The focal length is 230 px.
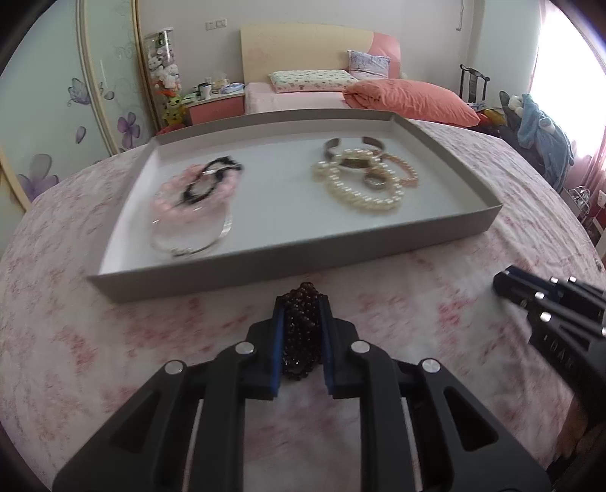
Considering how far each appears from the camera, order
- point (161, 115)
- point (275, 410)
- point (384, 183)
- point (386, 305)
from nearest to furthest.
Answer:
point (275, 410) → point (386, 305) → point (384, 183) → point (161, 115)

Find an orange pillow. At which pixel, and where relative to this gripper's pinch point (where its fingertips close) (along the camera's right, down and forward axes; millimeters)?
(409,100), offset (516, -740, 740)

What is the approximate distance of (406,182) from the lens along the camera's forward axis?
0.668 feet

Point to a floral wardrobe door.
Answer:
[57, 94]

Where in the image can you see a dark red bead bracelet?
(301, 329)

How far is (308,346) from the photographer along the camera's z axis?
0.340 ft

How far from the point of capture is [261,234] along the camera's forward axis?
0.534ft

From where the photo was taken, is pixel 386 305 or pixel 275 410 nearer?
pixel 275 410

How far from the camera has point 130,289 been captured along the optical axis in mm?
113

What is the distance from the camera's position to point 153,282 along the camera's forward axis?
113 mm

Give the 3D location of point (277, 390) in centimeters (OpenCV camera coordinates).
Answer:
(-0.8, 4.5, 6.3)

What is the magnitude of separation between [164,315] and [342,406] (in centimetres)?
11.5

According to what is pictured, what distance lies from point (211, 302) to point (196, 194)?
10.0cm

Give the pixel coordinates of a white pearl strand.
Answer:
[360,189]

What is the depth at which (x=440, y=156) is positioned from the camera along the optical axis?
0.692 ft

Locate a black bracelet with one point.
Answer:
[212,178]

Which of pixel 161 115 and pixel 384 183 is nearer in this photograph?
pixel 384 183

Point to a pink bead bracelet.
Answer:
(197, 200)

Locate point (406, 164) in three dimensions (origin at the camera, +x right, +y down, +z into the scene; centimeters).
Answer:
(11.3, -8.8, 22.1)

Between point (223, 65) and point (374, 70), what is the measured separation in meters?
1.304

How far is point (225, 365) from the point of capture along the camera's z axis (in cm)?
6.6

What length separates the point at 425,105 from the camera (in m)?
0.876

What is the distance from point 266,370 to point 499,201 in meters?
0.216
